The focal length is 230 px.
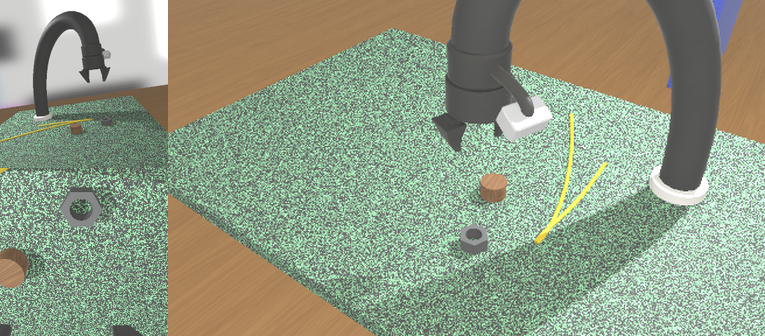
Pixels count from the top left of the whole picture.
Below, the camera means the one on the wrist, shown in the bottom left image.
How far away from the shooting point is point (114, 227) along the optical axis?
10.70 inches

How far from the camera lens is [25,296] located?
323mm

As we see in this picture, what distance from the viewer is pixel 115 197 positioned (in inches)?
9.97

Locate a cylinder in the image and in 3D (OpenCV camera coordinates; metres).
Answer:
(9,267), at (-0.088, 0.019, 0.266)

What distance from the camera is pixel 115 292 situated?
319 millimetres

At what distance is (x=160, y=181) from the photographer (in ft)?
0.800

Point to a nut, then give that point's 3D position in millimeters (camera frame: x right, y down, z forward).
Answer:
(85,217), at (1, -37, 251)

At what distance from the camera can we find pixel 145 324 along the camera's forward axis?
35.4 centimetres

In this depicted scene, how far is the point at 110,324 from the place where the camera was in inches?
13.84

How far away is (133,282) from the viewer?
0.312m
